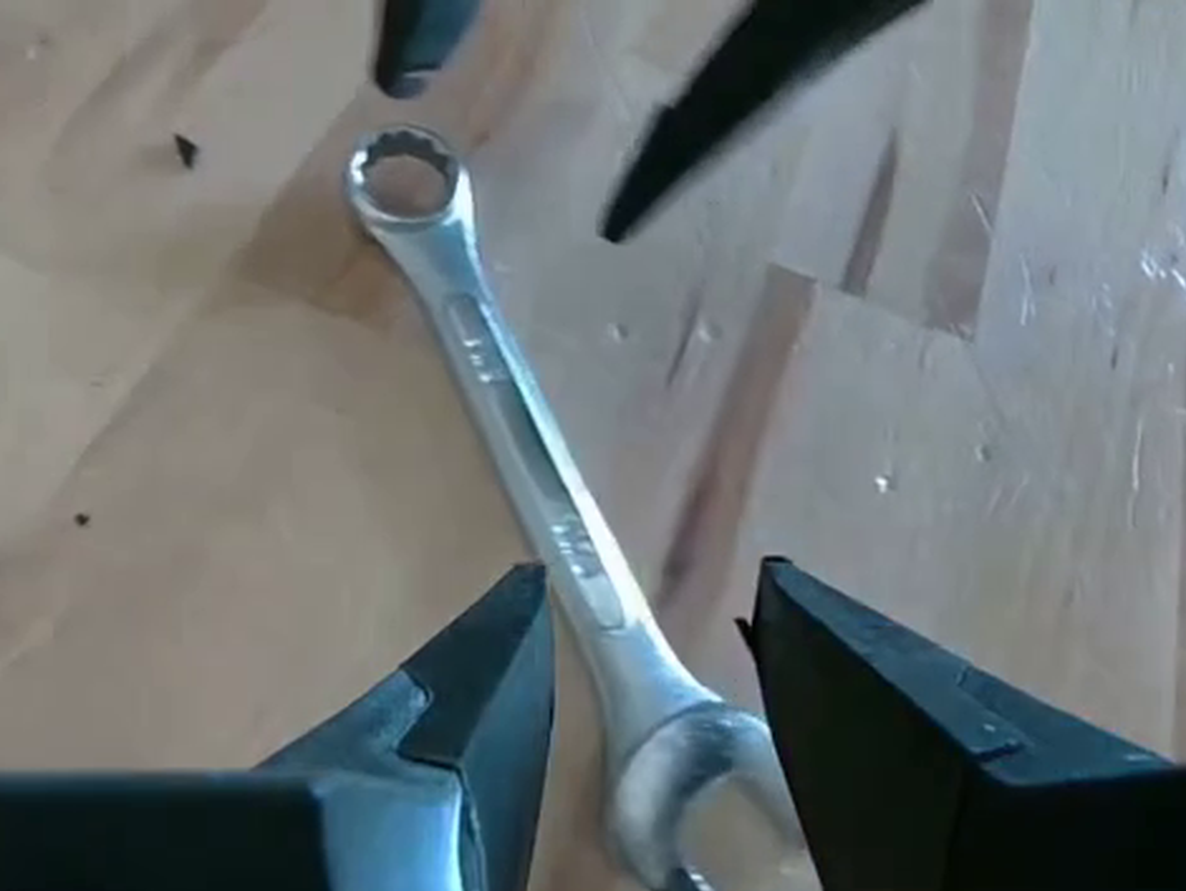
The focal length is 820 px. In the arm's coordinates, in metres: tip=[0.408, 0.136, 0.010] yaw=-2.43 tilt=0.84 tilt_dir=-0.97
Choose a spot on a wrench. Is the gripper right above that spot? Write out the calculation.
Wrench: at (685, 743)
Where the gripper would land: (638, 632)
Offset right in the picture ≈ 0.006 m
Offset up in the picture ≈ -0.016 m
Picture right, in the arm's axes = (cos(yaw), sin(yaw)) = (cos(-2.43), sin(-2.43)) = (-0.757, -0.653)
Picture up, in the arm's axes = (-sin(yaw), cos(yaw)) = (0.653, -0.757)
Move = offset right × picture right + offset up × picture up = 0.006 × (-0.757, -0.653) + (-0.016) × (0.653, -0.757) = (-0.015, 0.008) m
New position = tip + move = (0.408, 0.136) + (-0.015, 0.008) = (0.393, 0.144) m
Distance to move = √((-0.015)² + 0.008²) = 0.017 m
Lined up (within 0.02 m)? 0.017 < 0.02, so yes
